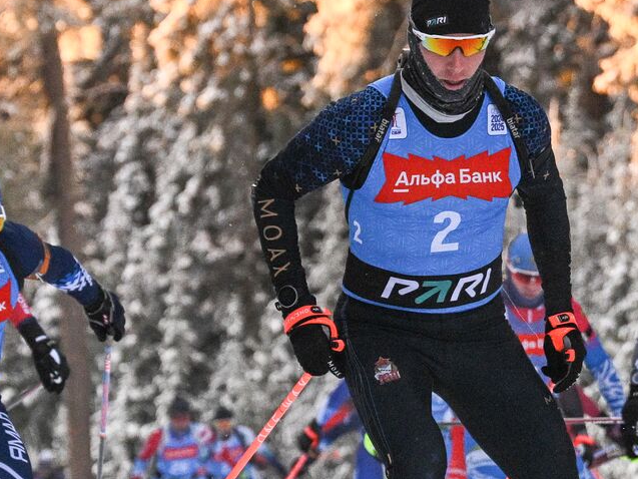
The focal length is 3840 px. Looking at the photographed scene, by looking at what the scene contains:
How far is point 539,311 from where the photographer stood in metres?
20.8

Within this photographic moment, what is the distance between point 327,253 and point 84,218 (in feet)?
22.8

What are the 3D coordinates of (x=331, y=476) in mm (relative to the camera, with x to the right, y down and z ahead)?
(195, 3868, 62627)

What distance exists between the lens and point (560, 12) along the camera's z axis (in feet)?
210

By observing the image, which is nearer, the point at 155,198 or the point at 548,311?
the point at 548,311

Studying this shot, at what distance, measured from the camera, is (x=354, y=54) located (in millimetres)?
61580

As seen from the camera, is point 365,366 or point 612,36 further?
point 612,36

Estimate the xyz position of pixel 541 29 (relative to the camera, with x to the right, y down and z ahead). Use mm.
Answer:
(3687, -3481, 63608)

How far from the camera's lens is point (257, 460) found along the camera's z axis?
39.1 m

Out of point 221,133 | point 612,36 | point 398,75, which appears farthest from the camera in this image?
point 221,133

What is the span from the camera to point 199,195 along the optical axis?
238 ft

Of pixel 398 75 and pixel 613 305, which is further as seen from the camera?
pixel 613 305

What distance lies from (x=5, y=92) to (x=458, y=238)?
5207cm

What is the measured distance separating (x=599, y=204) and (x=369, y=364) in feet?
158

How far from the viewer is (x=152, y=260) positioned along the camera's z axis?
7309 cm

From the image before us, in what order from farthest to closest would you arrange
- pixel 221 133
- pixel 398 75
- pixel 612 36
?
1. pixel 221 133
2. pixel 612 36
3. pixel 398 75

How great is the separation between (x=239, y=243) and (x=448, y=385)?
60325mm

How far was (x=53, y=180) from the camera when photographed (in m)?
62.3

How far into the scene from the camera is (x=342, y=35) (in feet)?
202

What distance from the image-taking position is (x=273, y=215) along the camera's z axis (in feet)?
37.0

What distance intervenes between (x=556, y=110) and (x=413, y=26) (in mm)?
51307

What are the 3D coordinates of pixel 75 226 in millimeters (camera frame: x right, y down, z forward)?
(-3875, -198, 61307)

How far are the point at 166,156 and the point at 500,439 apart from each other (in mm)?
63159
